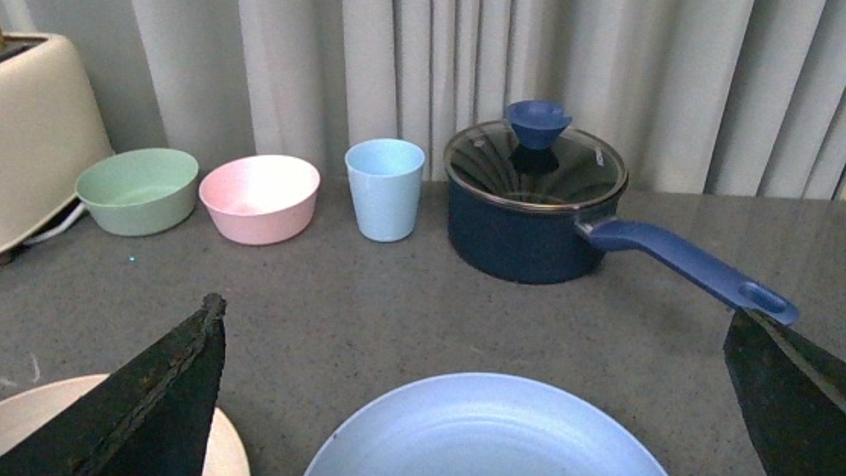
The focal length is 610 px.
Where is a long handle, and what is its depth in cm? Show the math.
Location: (613, 234)
Opposite edges: (593, 222), (798, 312)
Size in pixels = √((798 - 593)² + (312 - 222)²) = 224 px
Physical size ≈ 16.5 cm
Distance = focal length · physical size / size in pixels = 610 · 16.5 / 224 = 44.9 cm
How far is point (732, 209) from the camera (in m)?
0.669
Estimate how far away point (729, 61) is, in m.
0.595
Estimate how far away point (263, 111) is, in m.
0.675
